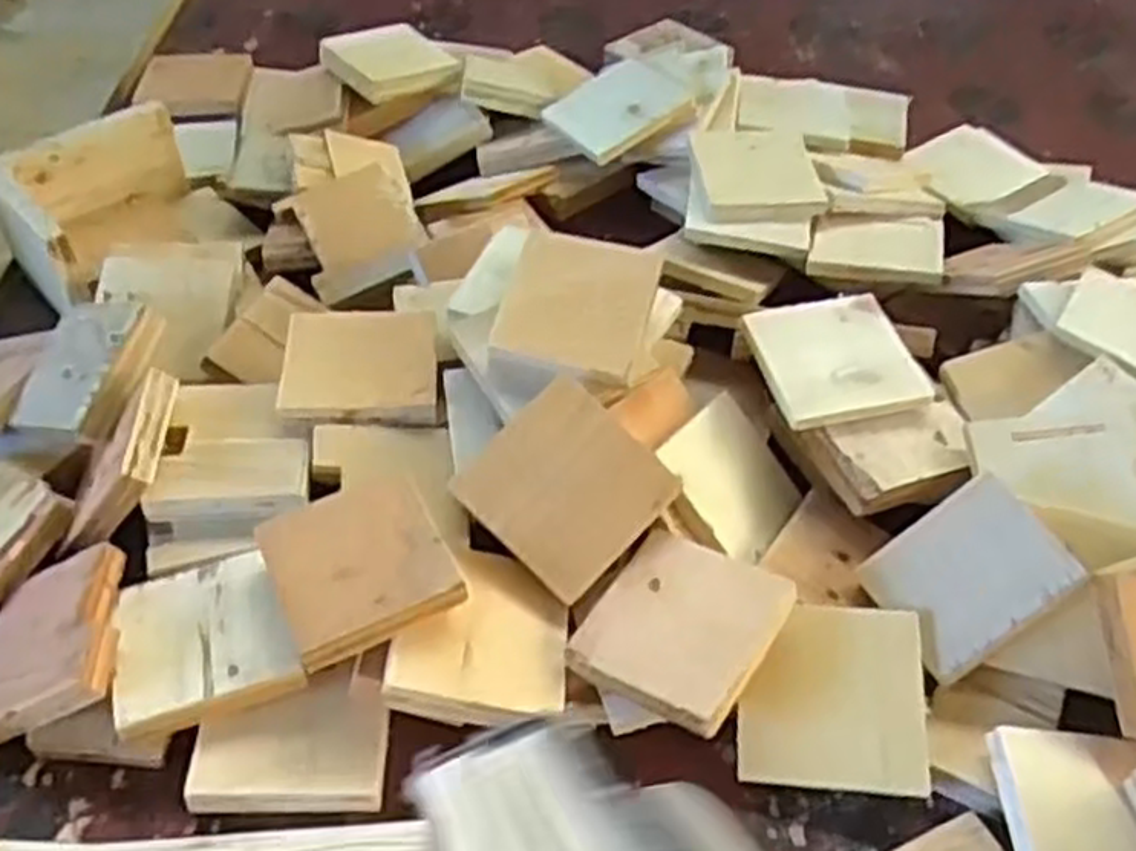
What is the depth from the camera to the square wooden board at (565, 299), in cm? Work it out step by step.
Edge pixels: (503, 294), (647, 329)
Real span across the view ≈ 8.4 cm
Span in the image = √((647 − 503)² + (329 − 294)²) = 148 px
Focal length ≈ 1100 px
Depth = focal length × real span / span in the image = 1100 × 8.4 / 148 = 62.4 cm
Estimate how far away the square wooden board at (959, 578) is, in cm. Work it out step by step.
Edge pixels: (925, 666), (1071, 552)
Real span across the view ≈ 9.4 cm
Span in the image = √((1071 − 925)² + (666 − 552)²) = 185 px
Depth = focal length × real span / span in the image = 1100 × 9.4 / 185 = 55.9 cm
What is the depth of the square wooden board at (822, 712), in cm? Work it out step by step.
Edge pixels: (736, 706), (926, 705)
Real span across the view ≈ 9.5 cm
Span in the image = √((926 − 736)² + (706 − 705)²) = 190 px
Depth = focal length × real span / span in the image = 1100 × 9.5 / 190 = 55.0 cm
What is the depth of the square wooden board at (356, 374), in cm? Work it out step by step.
Edge pixels: (282, 367), (437, 367)
Real span across the view ≈ 9.3 cm
Span in the image = 437 − 282 = 155 px
Depth = focal length × real span / span in the image = 1100 × 9.3 / 155 = 66.0 cm
